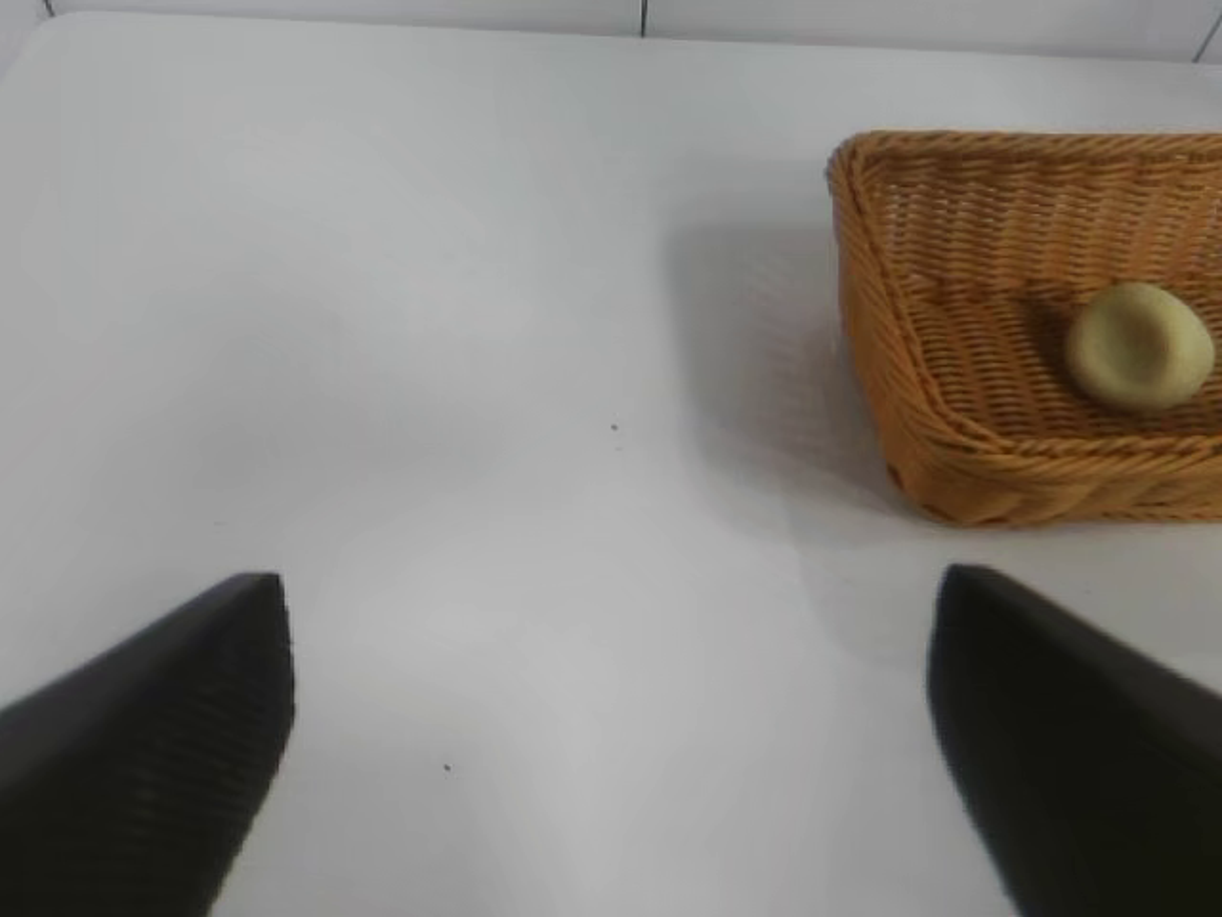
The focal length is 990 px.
Input: For my lab report, what is the width of the pastry at (1140, 344)? Tell me briefly.
Output: Around 0.061 m across.
Input: I'm trying to figure out if the pastry at (1140, 344) or the basket at (898, 365) is closer to the camera. Which? Tell me briefly.
Output: The basket is in front.
